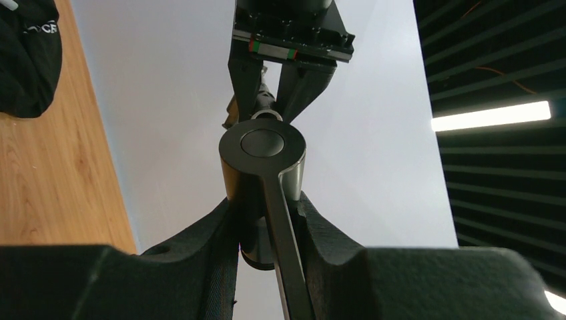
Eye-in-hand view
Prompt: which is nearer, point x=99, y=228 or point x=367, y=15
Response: point x=99, y=228

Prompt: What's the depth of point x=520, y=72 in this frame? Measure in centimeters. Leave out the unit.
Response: 179.2

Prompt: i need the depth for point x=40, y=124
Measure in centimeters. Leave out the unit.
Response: 45.4

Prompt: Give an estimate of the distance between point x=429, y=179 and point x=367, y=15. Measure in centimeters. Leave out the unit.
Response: 51.8

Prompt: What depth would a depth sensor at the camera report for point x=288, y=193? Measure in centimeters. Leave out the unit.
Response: 10.2

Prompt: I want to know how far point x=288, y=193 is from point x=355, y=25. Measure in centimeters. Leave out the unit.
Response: 82.3

